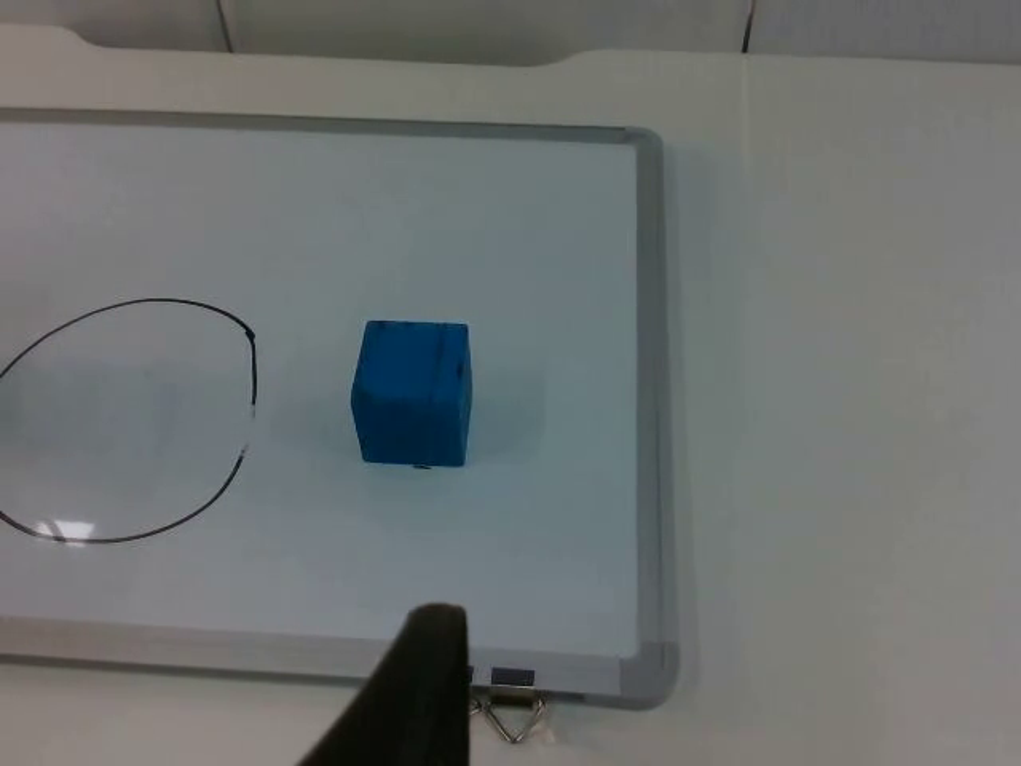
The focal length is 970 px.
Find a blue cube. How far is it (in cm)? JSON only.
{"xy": [412, 375], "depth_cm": 44.2}
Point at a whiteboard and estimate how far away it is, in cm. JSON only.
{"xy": [200, 270], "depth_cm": 56.9}
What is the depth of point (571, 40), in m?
0.737
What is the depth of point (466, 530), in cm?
45.2
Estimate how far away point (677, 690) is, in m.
0.405
